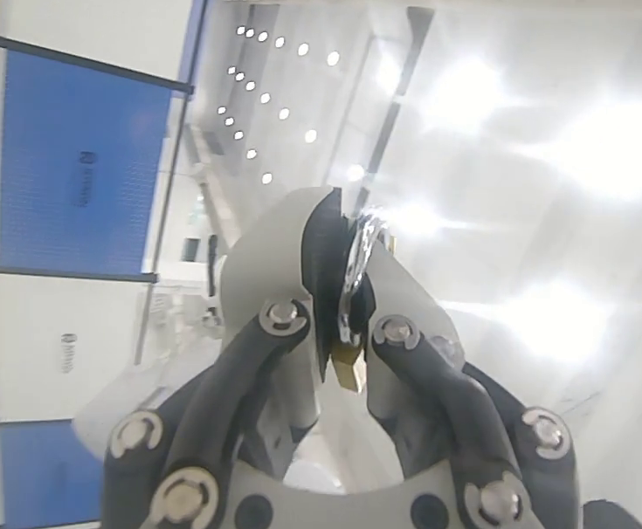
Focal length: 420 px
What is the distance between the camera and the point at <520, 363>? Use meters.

5.89 m.

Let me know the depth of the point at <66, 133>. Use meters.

2.63 m.

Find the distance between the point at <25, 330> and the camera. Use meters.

3.20 m.

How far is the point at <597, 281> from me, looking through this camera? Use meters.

5.00 m.

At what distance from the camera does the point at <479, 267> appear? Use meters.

6.50 m.

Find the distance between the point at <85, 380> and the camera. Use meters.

3.58 m.

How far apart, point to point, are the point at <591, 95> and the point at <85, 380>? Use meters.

6.44 m.

